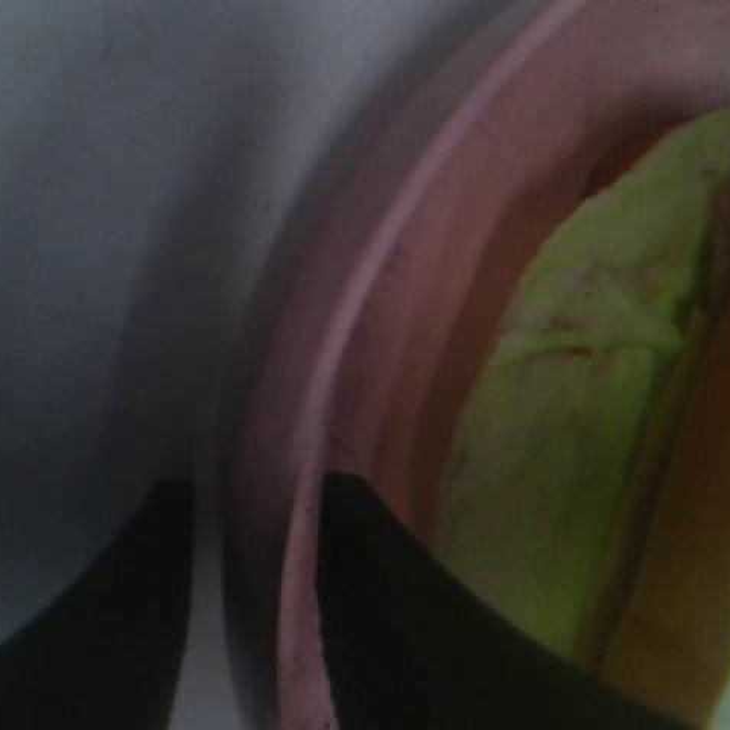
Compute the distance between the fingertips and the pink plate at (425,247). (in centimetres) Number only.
5.4
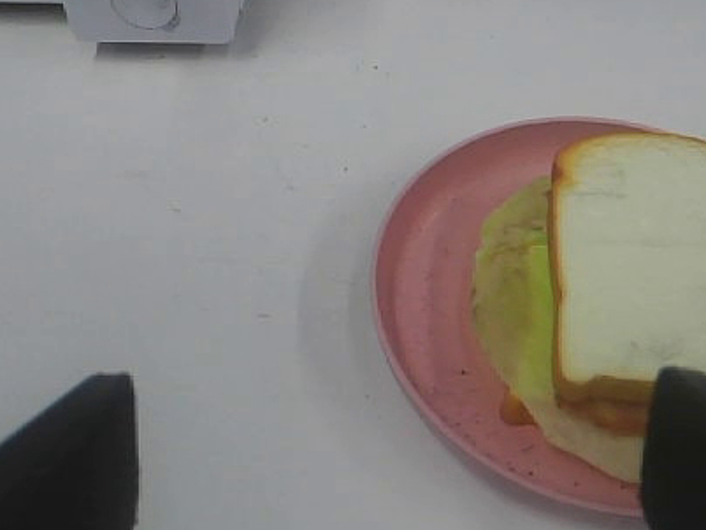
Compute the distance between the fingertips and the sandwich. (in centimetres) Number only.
27.7
